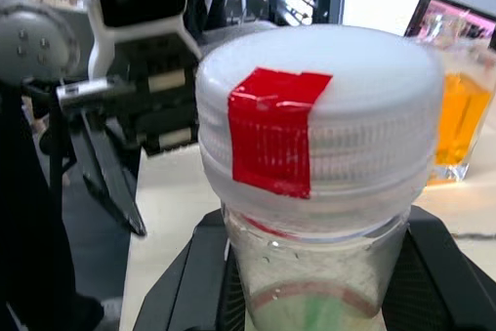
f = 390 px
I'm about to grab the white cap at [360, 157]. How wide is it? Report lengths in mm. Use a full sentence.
The real-world width of the white cap at [360, 157] is close to 37 millimetres.
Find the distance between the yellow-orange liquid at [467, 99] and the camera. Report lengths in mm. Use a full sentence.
Looking through the camera, the yellow-orange liquid at [467, 99] is about 303 millimetres away.
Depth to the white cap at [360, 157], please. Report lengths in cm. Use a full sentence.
The white cap at [360, 157] is at a depth of 5.4 centimetres.
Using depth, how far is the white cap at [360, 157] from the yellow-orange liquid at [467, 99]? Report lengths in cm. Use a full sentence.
distance from the white cap at [360, 157] to the yellow-orange liquid at [467, 99] is roughly 29.3 centimetres
